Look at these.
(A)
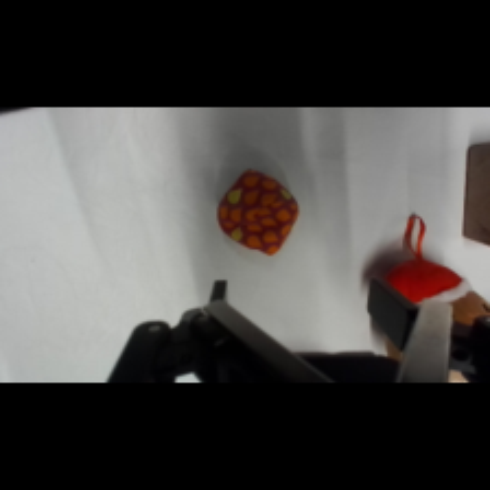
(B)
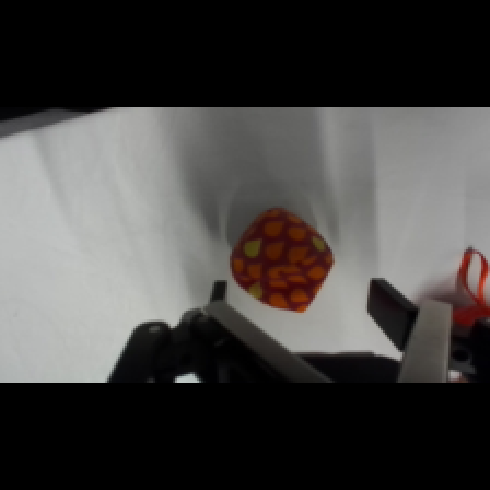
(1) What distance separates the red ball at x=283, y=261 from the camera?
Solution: roughly 15.7 centimetres
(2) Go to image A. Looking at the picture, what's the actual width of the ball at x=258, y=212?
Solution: roughly 6.0 centimetres
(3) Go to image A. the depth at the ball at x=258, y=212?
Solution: roughly 20.4 centimetres
